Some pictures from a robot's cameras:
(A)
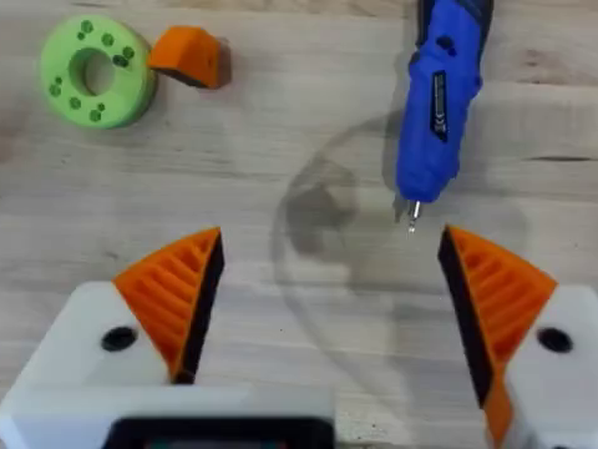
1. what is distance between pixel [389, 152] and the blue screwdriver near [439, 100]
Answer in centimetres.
My estimate is 6.5 centimeters.
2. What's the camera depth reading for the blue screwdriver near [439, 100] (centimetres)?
It's 32.1 centimeters away.
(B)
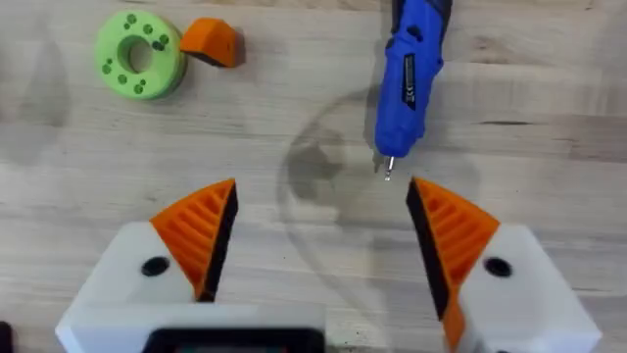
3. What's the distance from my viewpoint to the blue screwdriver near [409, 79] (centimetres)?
Somewhere near 32.6 centimeters.
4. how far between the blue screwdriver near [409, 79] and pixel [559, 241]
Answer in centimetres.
I get 24.1 centimeters.
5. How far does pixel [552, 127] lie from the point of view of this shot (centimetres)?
Roughly 36.6 centimeters from the viewpoint.
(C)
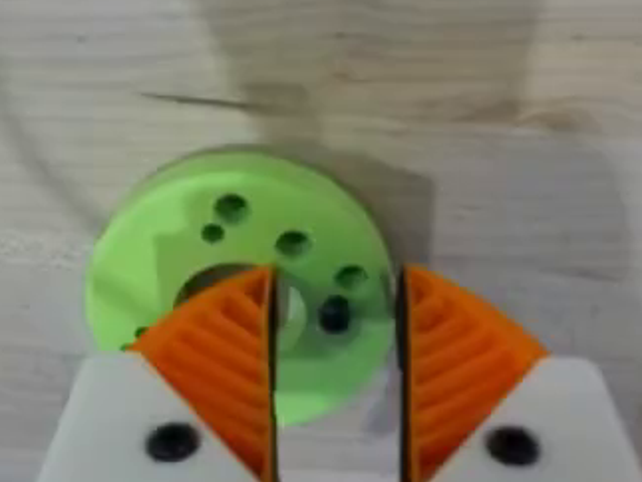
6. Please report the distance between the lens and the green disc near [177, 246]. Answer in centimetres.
It's about 19.6 centimeters away.
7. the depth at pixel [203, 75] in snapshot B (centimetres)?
It's 38.2 centimeters away.
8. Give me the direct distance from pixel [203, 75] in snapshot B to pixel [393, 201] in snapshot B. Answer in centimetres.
Straight line: 24.4 centimeters.
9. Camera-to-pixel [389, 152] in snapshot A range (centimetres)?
The depth is 37.3 centimeters.
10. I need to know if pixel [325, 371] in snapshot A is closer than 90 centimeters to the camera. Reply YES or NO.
YES
